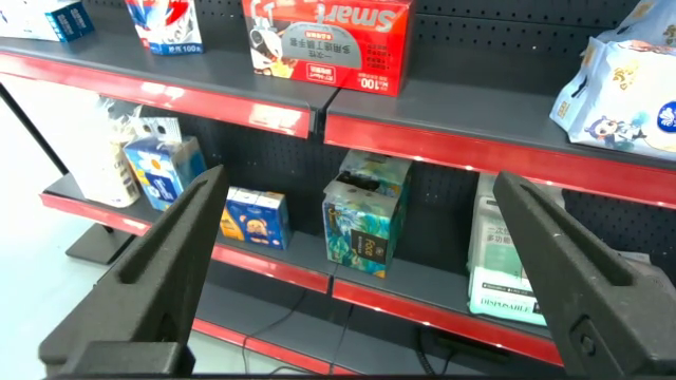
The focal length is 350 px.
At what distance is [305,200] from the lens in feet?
2.880

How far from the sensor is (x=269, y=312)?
99.7cm

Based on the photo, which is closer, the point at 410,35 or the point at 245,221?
the point at 410,35

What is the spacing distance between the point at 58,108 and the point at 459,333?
917 mm

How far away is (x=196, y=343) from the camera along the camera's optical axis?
1045 millimetres

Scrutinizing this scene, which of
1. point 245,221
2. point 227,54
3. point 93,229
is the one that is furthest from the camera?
point 93,229

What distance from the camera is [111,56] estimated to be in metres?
0.586

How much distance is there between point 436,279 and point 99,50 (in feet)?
2.524

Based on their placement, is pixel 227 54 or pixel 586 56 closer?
pixel 586 56

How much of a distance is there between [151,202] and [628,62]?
87.7 cm

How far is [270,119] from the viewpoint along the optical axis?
0.487 m

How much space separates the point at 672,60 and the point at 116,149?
0.912m

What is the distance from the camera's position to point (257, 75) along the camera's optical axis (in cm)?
53.7

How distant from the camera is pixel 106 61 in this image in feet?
1.871

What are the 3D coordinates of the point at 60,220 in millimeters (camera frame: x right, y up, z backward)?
(-1073, -86, -1365)

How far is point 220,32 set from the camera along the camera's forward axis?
676mm

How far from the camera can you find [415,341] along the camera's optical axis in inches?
37.91

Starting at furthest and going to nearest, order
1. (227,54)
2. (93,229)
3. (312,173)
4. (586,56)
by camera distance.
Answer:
1. (93,229)
2. (312,173)
3. (227,54)
4. (586,56)

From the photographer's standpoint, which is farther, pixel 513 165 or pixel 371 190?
pixel 371 190

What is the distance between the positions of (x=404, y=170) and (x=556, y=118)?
291 millimetres

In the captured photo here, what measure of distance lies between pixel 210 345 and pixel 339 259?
22.88 inches

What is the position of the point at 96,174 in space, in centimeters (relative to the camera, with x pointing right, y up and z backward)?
(-54.3, 5.4, -79.3)

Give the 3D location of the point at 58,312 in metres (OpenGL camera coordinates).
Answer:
(-0.877, -0.367, -1.110)
